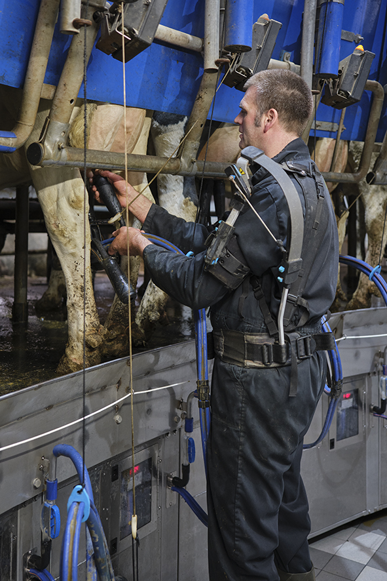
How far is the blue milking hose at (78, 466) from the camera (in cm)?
150.3
